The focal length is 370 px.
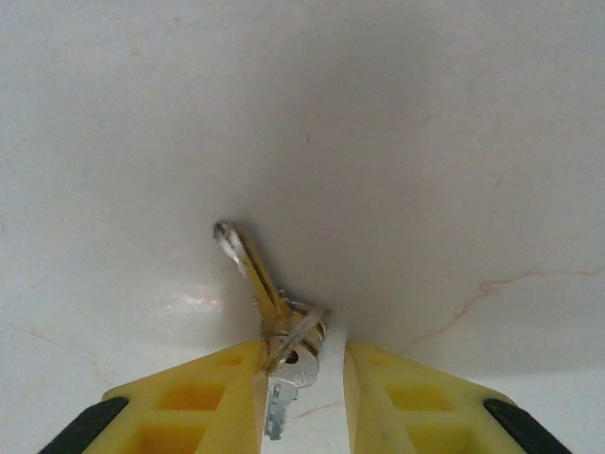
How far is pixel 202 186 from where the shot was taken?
8.3cm

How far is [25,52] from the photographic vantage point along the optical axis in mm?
77

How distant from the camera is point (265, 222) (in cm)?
8.4

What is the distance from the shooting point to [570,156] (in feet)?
0.236

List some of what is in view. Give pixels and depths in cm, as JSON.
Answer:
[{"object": "key", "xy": [253, 270], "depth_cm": 8.6}]

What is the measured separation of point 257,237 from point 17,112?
60mm

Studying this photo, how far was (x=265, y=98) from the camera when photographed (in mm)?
75

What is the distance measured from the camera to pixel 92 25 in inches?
2.89

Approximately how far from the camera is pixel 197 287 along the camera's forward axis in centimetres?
9.3

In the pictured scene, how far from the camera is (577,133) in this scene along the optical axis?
0.231ft

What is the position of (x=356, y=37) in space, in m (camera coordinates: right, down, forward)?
(0.011, -0.035, 0.069)

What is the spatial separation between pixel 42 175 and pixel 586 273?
0.126 meters

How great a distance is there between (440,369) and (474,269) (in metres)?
0.029

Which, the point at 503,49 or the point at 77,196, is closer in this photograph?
the point at 503,49

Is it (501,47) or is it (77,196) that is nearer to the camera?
(501,47)

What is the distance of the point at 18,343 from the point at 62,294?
26mm

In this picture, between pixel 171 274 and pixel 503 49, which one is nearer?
pixel 503 49

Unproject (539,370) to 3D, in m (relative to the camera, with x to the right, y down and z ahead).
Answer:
(0.059, 0.036, 0.090)
